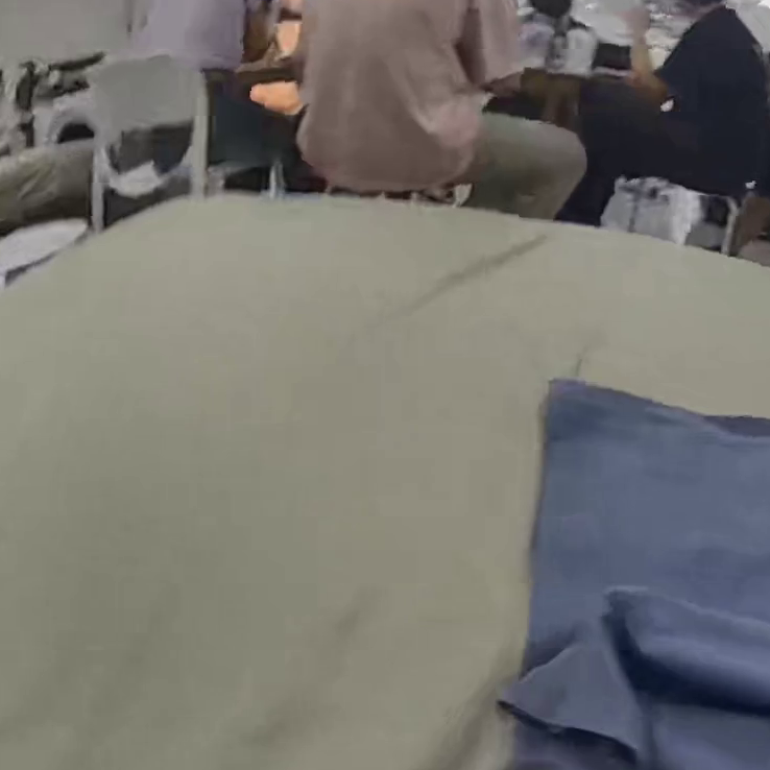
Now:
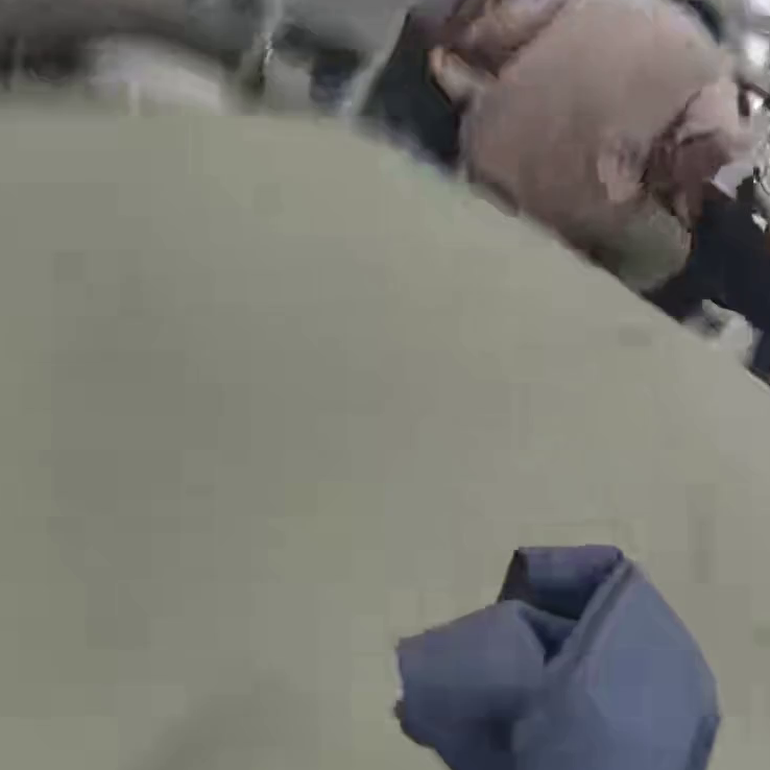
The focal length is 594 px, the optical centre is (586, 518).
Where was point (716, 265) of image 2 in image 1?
[609, 142]
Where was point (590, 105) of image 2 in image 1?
[401, 65]
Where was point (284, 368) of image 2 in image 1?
[136, 484]
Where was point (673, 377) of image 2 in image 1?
[536, 291]
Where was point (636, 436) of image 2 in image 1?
[477, 377]
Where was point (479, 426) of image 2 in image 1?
[303, 448]
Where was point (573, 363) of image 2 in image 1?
[411, 334]
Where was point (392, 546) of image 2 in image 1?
[224, 593]
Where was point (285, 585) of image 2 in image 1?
[149, 658]
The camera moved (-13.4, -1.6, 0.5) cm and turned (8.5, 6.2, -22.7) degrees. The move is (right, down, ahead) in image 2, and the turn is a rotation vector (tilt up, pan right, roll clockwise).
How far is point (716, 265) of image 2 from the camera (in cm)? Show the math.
In image 1: (609, 142)
Lens distortion: too large to triangulate
Depth by eye ≈ 182.2 cm
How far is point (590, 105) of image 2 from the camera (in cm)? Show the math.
In image 1: (401, 65)
Lens distortion: too large to triangulate
Depth by eye ≈ 106.0 cm
